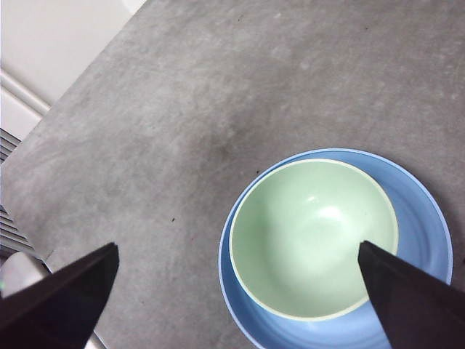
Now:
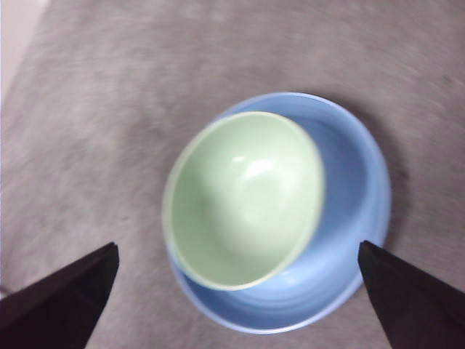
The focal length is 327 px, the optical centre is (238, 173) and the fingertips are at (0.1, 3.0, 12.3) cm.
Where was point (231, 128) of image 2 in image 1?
[309, 168]
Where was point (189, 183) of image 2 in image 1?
[254, 207]
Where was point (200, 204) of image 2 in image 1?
[260, 229]
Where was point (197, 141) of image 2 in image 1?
[272, 171]
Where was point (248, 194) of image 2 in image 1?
[308, 233]
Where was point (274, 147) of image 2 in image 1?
[346, 197]
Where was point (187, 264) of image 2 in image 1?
[240, 280]
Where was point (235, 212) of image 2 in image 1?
[290, 246]
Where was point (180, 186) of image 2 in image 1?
[245, 207]
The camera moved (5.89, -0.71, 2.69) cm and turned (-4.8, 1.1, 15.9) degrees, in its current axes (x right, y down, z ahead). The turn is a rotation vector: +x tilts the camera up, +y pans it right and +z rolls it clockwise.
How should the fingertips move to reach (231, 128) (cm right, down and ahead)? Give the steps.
Match in image 1: (309, 168)
Lens distortion: small
With the camera's turn undone = (309, 168) rotated by (4.8, -1.1, -15.9) degrees = (295, 122)
Disparity in x = 295 - 231 = 64 px
Pixels from centre = 295 - 238 = 57 px
Depth = (focal length * move right - pixels from centre * move ahead) / disparity = (327 * 5.89 - 57 * 2.69) / 64 = (1926.03 - 153.33) / 64 = 1772.7 / 64 = 27.7 cm
Right of the camera = (x - centre x) * depth / focal length = (231 - 238) * 27.7 / 327 = -0.6 cm
Down from the camera = (y - centre y) * depth / focal length = (128 - 173) * 27.7 / 327 = -3.8 cm
Offset = (right, down, depth) - fingertips = (-0.6, -3.8, 27.7) - (0.1, 3.0, 12.3) = (-0.7, -6.8, 15.4) cm
Between the fingers? no
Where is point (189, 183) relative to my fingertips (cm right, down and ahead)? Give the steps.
Match in image 1: (254, 207)
Lens distortion: small
With the camera's turn undone = (254, 207) rotated by (4.8, -1.1, -15.9) degrees = (253, 175)
Disparity in x = 253 - 189 = 64 px
Pixels from centre = 253 - 238 = 15 px
Depth = (focal length * move right - pixels from centre * move ahead) / disparity = (327 * 5.89 - 15 * 2.69) / 64 = (1926.03 - 40.35) / 64 = 1885.68 / 64 = 29.5 cm
Right of the camera = (x - centre x) * depth / focal length = (189 - 238) * 29.5 / 327 = -4.4 cm
Down from the camera = (y - centre y) * depth / focal length = (183 - 173) * 29.5 / 327 = 0.9 cm
Offset = (right, down, depth) - fingertips = (-4.4, 0.9, 29.5) - (0.1, 3.0, 12.3) = (-4.5, -2.1, 17.2) cm
Between the fingers? no
